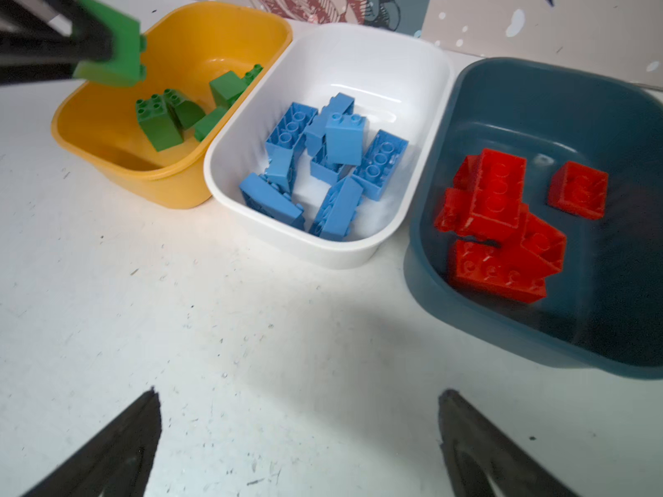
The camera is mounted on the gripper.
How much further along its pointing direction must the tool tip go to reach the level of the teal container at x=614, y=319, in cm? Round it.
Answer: 9 cm
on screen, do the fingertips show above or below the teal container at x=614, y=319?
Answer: below
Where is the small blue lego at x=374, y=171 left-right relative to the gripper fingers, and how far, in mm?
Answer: right by 74 mm
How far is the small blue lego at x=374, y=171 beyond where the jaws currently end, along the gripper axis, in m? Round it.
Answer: 0.21 m
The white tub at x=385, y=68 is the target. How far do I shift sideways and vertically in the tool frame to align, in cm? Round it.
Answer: right by 10 cm, up by 11 cm
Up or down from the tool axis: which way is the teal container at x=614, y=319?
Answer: down
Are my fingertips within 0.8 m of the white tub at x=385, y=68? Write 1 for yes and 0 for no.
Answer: 1
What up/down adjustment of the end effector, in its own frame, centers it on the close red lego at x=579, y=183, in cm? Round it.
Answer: up by 2 cm
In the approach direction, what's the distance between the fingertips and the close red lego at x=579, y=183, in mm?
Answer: 180 mm
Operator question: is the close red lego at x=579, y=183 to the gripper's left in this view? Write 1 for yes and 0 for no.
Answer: 0
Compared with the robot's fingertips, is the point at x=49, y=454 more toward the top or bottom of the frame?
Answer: bottom
